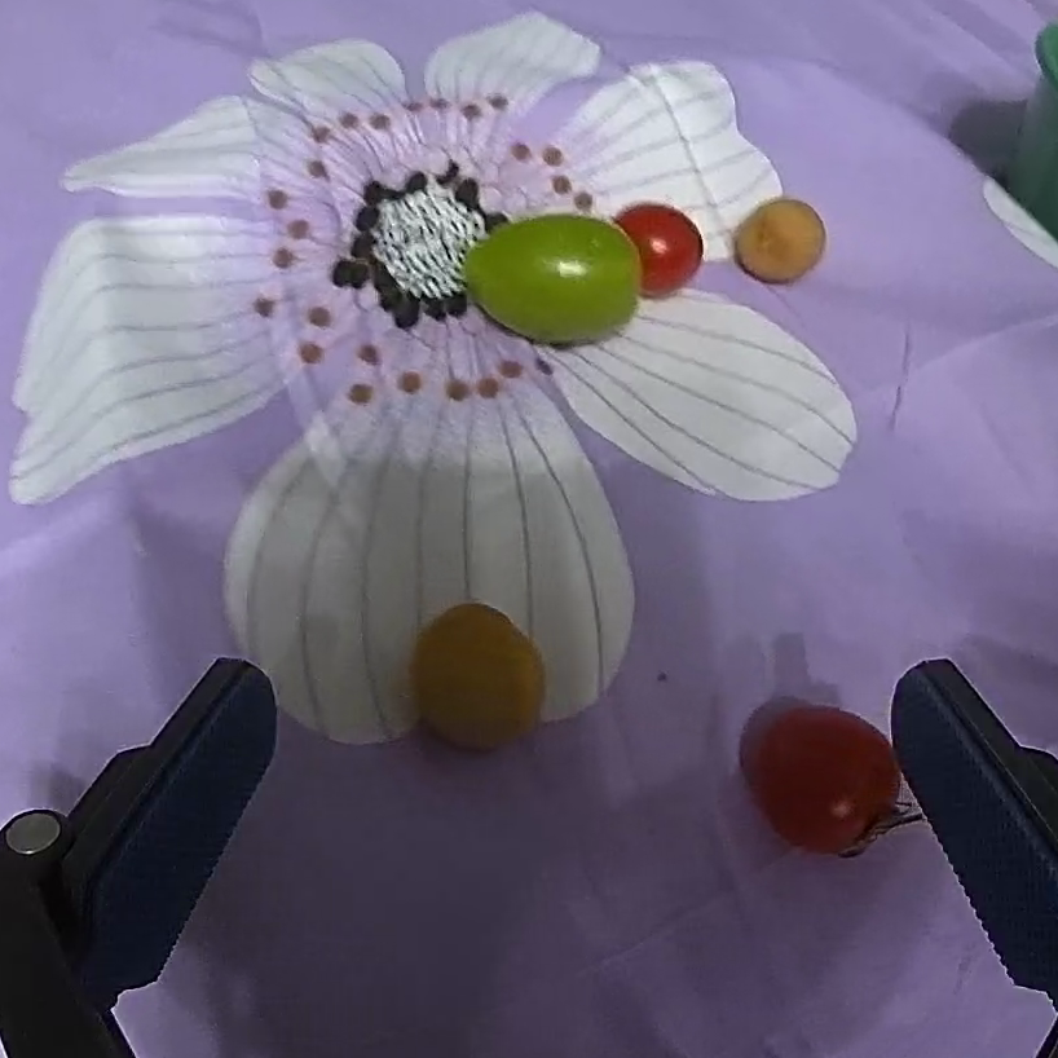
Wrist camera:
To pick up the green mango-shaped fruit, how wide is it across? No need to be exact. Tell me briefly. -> It measures about 5 cm.
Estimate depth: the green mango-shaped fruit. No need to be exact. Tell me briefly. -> It's roughly 20 cm from the lens.
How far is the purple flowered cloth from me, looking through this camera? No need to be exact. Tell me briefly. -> 16 cm or so.
